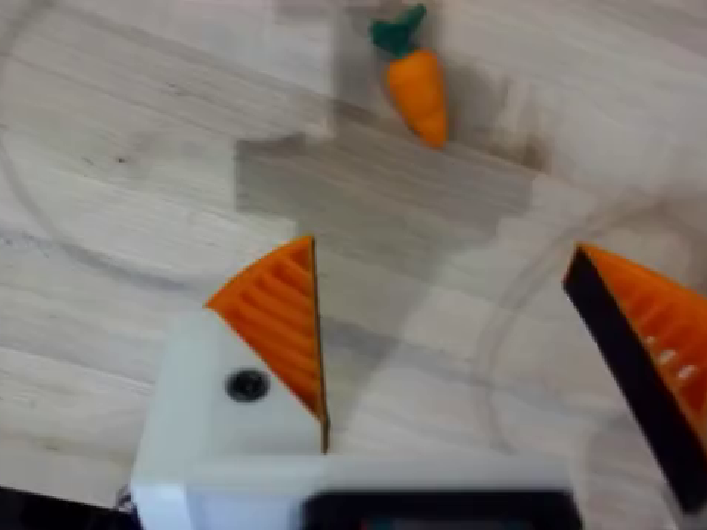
Quick one: depth of point column 19, row 59 in cm?
about 30.2cm

In this picture, how far from the camera is point column 447, row 140 in cm?
about 33.8cm

For this image, determine the depth of point column 491, row 83. Answer in cm.
about 33.3cm

distance camera point column 447, row 265
Answer in cm.
about 35.9cm

